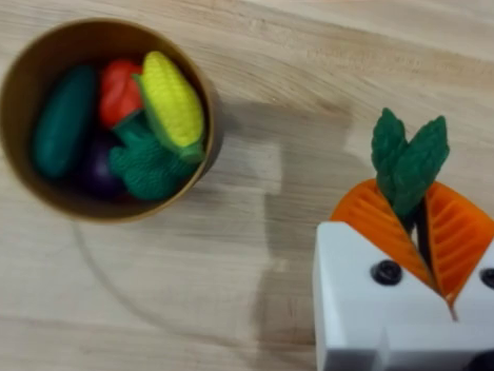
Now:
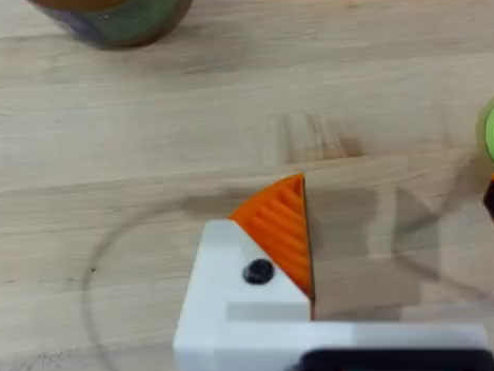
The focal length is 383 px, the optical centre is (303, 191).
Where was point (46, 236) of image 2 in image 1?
out of view
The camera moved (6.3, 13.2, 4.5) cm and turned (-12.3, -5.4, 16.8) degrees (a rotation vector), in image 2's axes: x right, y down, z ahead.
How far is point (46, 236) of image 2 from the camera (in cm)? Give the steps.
Match in image 1: out of view, so can't triangulate
Depth by eye ≈ 25.1 cm
